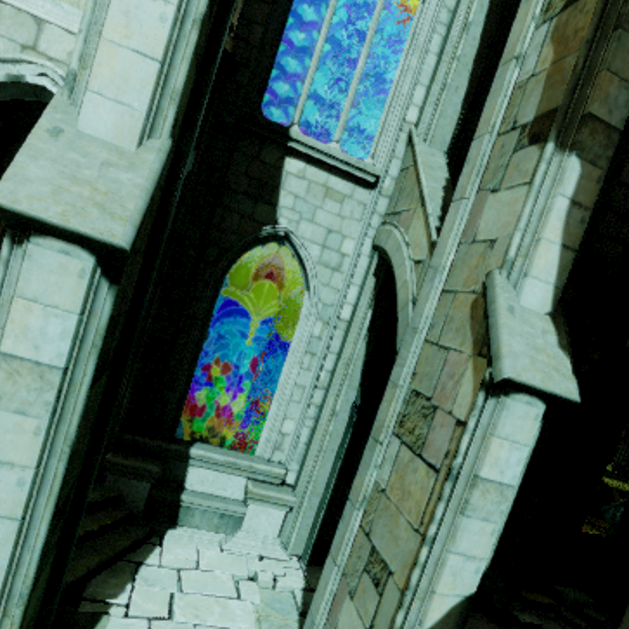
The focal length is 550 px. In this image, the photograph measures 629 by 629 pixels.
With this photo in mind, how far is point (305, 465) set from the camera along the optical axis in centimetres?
1082

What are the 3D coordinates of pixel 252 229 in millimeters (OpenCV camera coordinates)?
(-1097, -1501, 10694)

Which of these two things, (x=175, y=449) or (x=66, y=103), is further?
(x=175, y=449)

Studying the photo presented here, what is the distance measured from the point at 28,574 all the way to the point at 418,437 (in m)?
4.11

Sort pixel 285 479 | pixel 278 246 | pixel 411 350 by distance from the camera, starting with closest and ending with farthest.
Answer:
pixel 411 350 → pixel 285 479 → pixel 278 246

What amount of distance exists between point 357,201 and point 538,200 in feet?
18.4

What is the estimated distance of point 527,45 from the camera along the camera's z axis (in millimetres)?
7104

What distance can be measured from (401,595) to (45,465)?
3.70m

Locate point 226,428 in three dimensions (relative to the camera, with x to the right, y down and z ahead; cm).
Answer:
(-300, 407, 1933)

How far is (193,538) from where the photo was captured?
10.3 metres

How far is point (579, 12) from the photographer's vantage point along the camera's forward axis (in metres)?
6.16

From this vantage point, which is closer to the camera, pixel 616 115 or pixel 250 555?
pixel 616 115

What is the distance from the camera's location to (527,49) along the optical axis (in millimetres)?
7107

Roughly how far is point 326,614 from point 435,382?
3632mm

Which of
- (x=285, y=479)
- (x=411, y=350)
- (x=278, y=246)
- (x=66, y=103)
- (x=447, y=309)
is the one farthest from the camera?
(x=278, y=246)

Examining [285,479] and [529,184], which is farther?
[285,479]

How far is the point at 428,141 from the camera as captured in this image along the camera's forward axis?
10559mm

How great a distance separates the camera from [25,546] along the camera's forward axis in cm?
459

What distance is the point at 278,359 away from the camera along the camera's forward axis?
1657cm

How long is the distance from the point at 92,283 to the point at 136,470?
6373mm

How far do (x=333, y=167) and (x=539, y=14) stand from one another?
4.54m

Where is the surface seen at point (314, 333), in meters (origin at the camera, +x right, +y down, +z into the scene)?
(0.04, 0.43, 11.07)

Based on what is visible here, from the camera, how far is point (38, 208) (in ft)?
13.6
